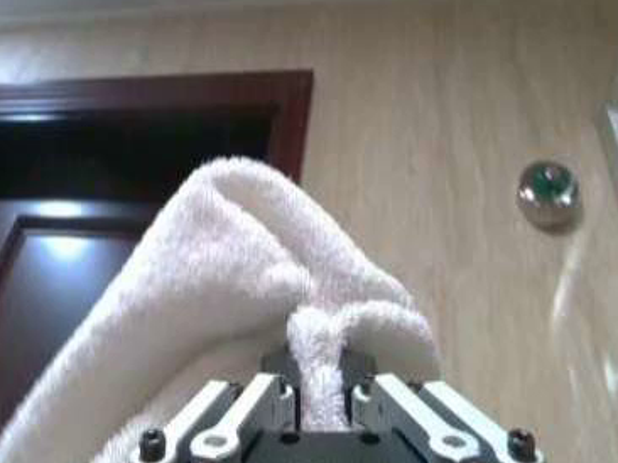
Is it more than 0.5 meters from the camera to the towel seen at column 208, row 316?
no
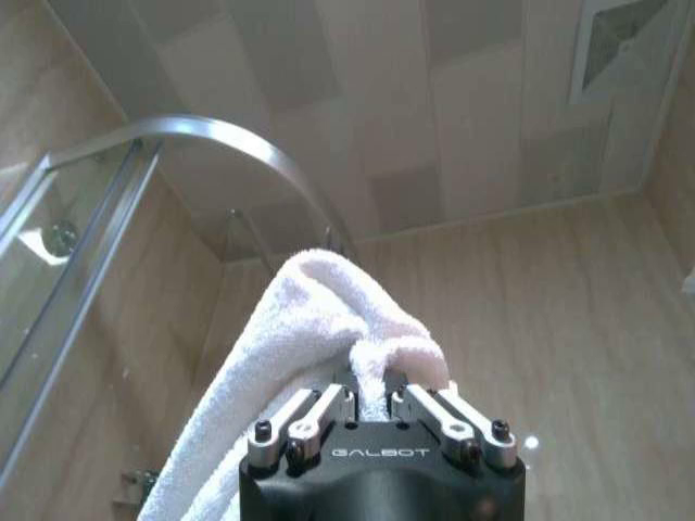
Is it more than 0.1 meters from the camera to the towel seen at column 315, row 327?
yes
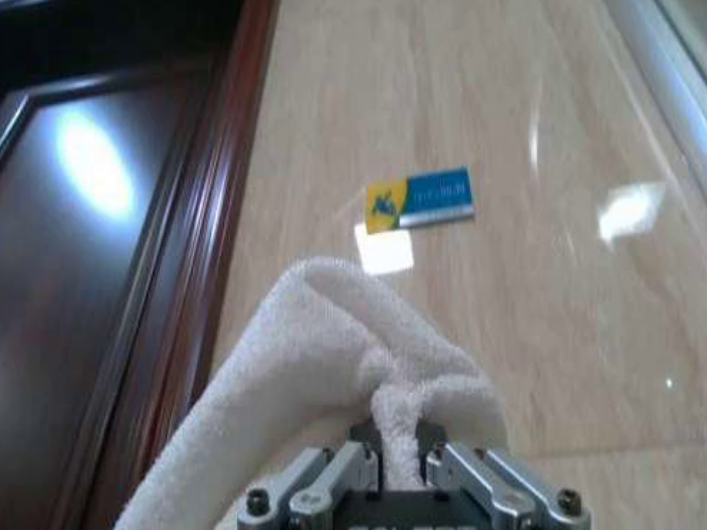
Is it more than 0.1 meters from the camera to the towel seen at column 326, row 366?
yes
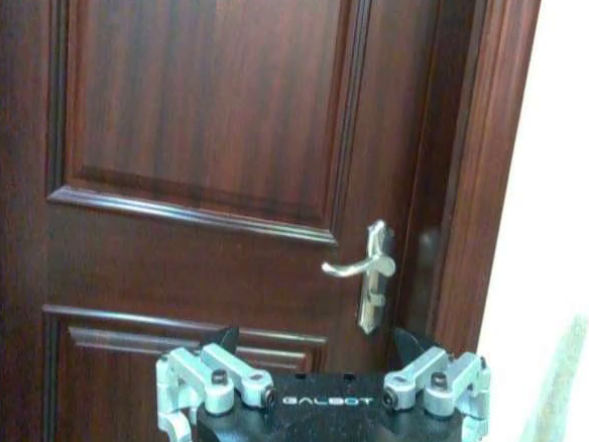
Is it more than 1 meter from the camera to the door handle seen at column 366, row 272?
no
